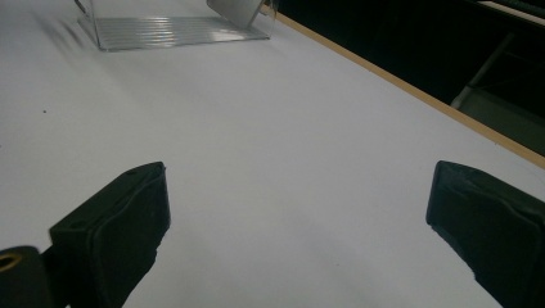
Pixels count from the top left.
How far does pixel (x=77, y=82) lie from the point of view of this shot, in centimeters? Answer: Approx. 25.5 centimeters
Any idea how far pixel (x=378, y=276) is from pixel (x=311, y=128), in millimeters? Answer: Approx. 153 millimeters
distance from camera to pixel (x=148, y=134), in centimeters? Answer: Approx. 22.7 centimeters
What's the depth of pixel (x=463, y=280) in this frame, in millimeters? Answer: Approx. 191 millimeters
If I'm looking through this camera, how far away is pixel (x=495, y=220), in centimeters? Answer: Approx. 6.5 centimeters
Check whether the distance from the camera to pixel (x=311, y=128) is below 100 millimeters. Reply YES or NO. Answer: NO
